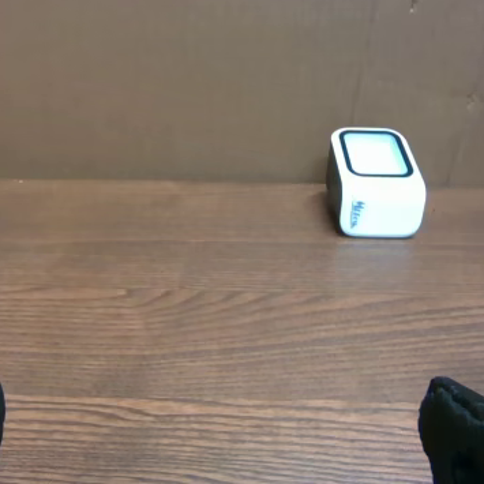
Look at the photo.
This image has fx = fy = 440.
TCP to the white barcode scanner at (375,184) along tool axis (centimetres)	37.9
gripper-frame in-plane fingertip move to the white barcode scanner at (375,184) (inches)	right: 7.1 / down: 3.2
